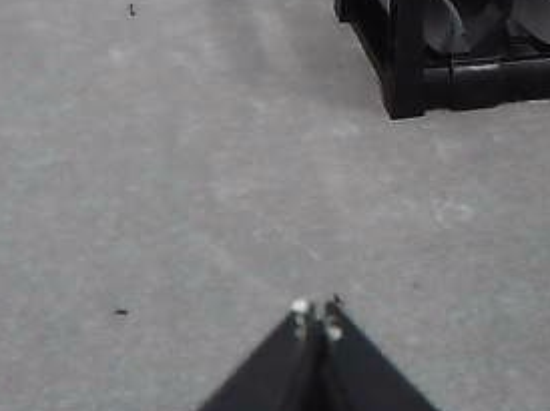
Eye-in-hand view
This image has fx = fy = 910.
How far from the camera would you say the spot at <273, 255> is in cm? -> 33.3
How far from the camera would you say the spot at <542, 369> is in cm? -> 28.7
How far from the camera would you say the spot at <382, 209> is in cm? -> 35.6
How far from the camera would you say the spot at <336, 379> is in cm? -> 10.6
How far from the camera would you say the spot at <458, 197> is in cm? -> 36.2
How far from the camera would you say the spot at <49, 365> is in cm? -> 29.2
